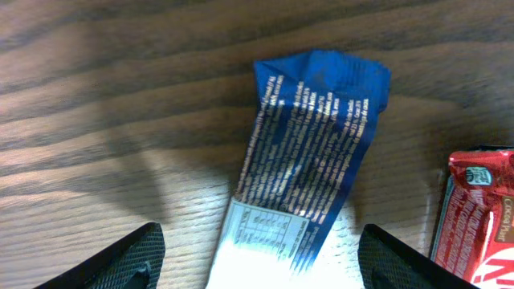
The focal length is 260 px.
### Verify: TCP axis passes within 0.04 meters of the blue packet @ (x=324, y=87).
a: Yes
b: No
b

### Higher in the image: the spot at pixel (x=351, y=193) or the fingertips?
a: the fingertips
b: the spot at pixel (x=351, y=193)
b

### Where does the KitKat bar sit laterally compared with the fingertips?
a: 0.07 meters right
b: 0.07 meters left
a

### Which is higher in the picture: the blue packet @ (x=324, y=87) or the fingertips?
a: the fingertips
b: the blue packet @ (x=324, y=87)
b

